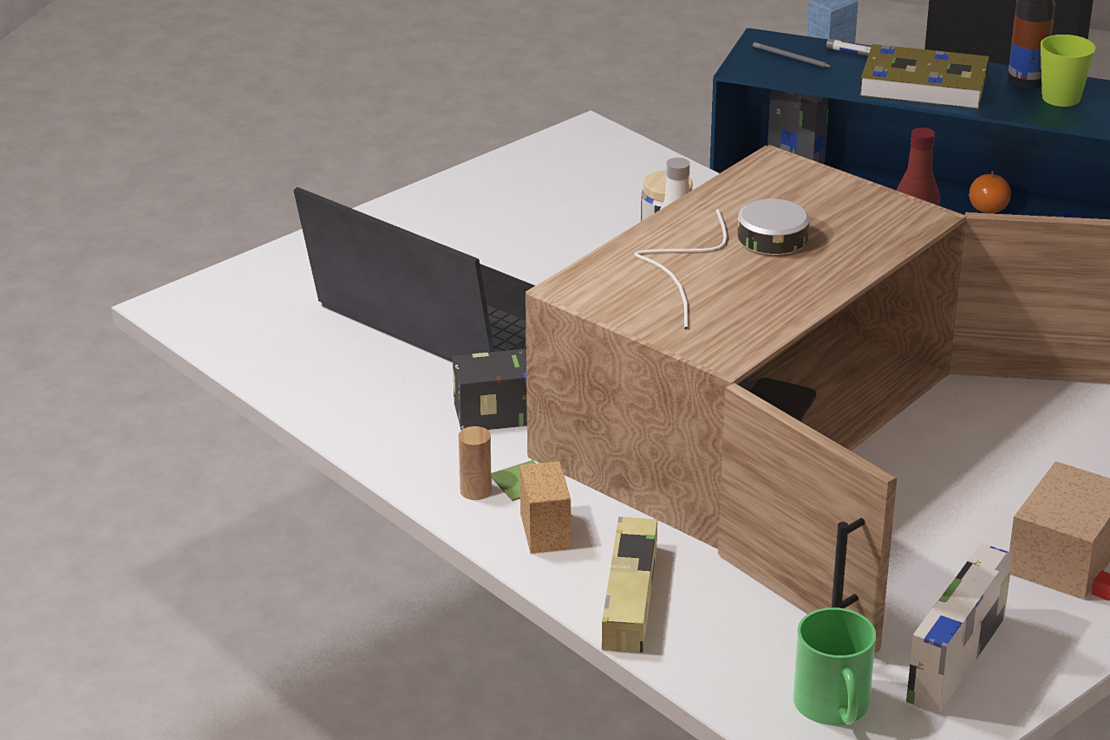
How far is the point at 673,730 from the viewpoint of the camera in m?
3.680

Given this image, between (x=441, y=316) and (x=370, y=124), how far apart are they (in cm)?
260.4

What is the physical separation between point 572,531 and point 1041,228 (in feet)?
2.269

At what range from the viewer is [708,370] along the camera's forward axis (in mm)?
2536

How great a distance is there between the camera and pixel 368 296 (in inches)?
118.44

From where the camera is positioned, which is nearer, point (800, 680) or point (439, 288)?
point (800, 680)

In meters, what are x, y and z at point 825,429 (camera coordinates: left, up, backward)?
(-0.332, -0.073, -2.836)

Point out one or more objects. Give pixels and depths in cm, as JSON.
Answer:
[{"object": "laptop", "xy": [409, 282], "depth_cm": 292.9}]

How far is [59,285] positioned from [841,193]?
2.413m

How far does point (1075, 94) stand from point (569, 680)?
48.60 inches

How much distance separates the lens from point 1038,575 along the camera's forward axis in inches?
101.72

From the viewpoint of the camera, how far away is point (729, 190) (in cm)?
288.4

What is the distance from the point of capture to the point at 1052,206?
12.365 feet

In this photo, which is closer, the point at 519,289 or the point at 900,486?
the point at 900,486

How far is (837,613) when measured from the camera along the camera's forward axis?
2.412m

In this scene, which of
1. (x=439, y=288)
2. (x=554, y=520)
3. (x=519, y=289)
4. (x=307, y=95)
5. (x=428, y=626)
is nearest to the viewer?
(x=554, y=520)

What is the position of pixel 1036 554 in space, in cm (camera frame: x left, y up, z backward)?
(-53.5, -20.5, -257.1)

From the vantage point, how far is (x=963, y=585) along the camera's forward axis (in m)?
2.442
